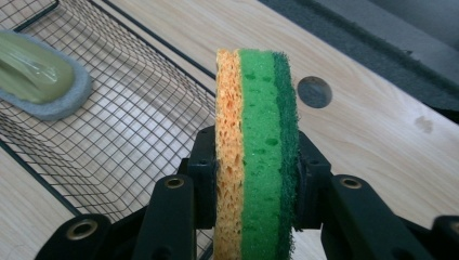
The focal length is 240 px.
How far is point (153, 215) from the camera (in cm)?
5.7
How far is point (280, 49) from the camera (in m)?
0.337
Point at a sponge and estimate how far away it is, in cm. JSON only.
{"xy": [256, 105], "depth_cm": 7.9}
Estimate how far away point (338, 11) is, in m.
1.203
